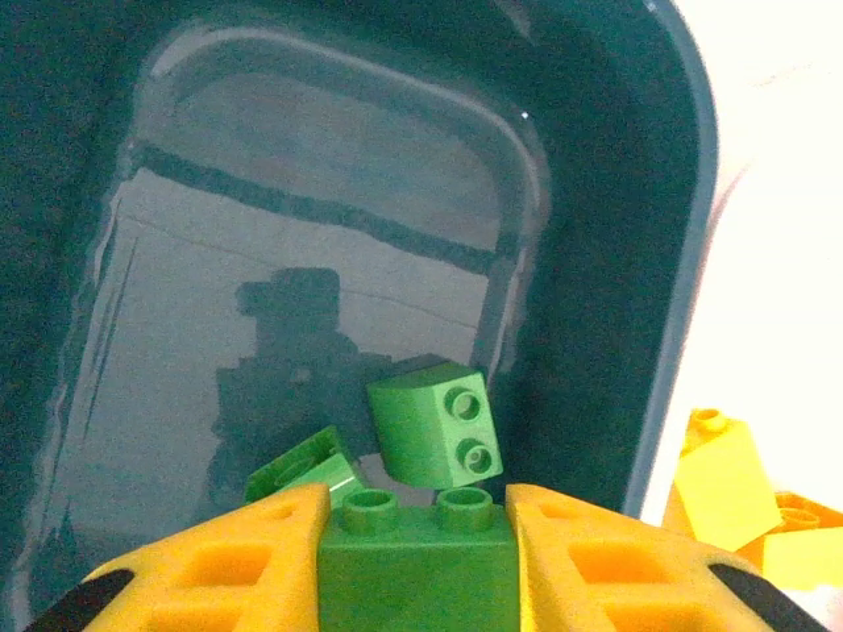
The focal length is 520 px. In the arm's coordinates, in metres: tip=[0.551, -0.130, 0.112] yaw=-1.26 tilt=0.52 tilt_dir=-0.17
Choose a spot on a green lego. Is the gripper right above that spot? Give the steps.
Green lego: at (415, 569)
Going straight down, the gripper lands at: (418, 513)
Error right in the image ≈ -0.005 m
Error up in the image ≈ -0.002 m
Image right, in the arm's axes = (cos(yaw), sin(yaw)) = (cos(-1.26), sin(-1.26)) = (0.306, -0.952)
Image up, in the arm's axes = (-sin(yaw), cos(yaw)) = (0.952, 0.306)
Move = error right · image right + error up · image up = -0.005 · (0.306, -0.952) + (-0.002) · (0.952, 0.306) = (-0.003, 0.004) m
Goal = tip + move = (0.551, -0.130) + (-0.003, 0.004) = (0.548, -0.126) m
Distance to move = √((-0.003)² + 0.004²) = 0.005 m
Lined up (within 0.02 m)? 0.005 < 0.02, so yes
